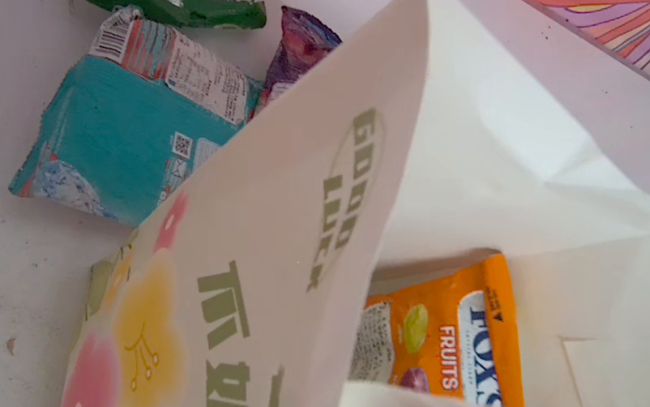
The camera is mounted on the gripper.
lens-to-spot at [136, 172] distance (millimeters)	287
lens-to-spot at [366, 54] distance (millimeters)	110
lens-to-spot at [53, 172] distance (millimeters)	266
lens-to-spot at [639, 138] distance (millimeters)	771
